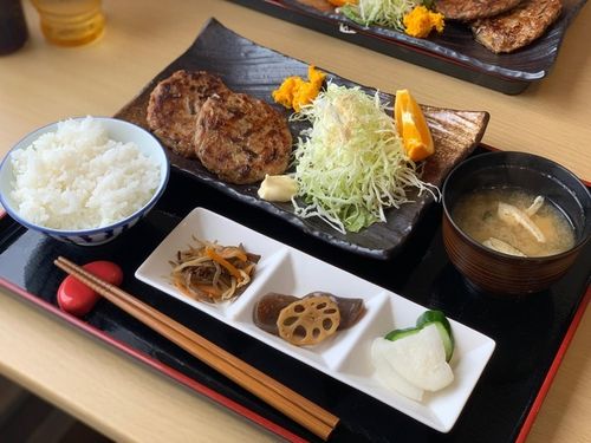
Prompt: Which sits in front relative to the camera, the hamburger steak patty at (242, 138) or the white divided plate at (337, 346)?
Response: The white divided plate is nearer the lens.

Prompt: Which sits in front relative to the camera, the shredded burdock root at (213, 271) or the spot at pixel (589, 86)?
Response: The shredded burdock root at (213, 271) is nearer the lens.

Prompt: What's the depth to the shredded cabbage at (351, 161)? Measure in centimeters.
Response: I'd say 79.3 cm.

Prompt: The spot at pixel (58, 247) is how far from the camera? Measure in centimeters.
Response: It's about 76.2 cm away.

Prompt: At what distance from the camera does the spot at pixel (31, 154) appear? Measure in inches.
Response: About 29.9 in.

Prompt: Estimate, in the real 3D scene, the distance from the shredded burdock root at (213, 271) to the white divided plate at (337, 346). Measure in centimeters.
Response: ~10.3 cm

